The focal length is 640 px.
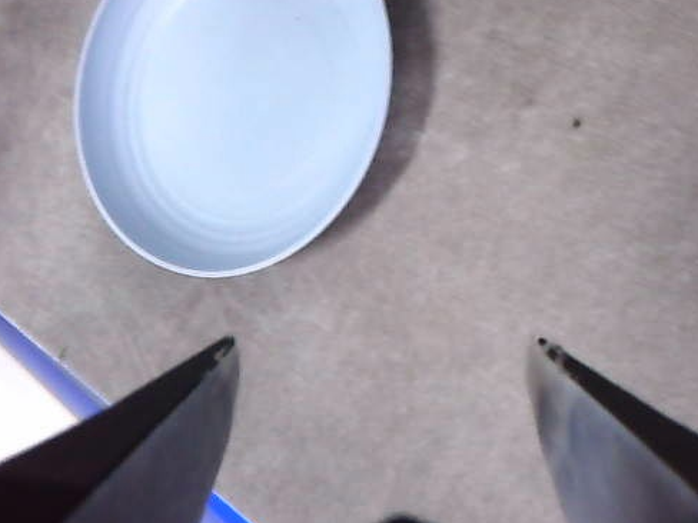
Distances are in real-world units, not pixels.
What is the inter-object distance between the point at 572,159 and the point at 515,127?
3.0 cm

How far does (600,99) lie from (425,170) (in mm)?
86

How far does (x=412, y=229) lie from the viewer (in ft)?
1.034

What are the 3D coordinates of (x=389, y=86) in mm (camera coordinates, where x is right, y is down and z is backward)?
(19, -81, -293)

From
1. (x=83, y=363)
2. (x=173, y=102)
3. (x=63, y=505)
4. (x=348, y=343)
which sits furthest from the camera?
(x=83, y=363)

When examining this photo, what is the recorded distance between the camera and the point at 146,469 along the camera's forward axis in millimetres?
93

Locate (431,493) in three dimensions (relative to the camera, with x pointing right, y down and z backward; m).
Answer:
(0.039, 0.109, -0.309)

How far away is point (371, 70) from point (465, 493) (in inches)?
8.18

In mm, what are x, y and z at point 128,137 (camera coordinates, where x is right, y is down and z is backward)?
(-129, -73, -387)

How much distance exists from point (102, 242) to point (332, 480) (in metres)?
0.202

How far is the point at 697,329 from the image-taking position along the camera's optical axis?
257mm

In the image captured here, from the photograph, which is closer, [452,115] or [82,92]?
[452,115]

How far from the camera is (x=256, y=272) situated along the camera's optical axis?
1.171 feet

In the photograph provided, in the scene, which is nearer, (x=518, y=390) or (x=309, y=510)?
(x=518, y=390)

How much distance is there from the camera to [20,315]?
43.7 centimetres

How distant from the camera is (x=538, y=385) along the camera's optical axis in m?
0.125

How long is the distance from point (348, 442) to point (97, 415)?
243 mm

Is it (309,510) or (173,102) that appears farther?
(173,102)

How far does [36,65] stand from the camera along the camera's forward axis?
43.7cm

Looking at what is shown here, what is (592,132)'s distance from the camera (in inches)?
10.88

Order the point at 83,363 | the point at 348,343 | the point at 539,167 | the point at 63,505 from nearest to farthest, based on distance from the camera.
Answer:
1. the point at 63,505
2. the point at 539,167
3. the point at 348,343
4. the point at 83,363

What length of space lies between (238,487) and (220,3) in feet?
0.882

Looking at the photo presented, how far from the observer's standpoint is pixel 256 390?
0.355 m
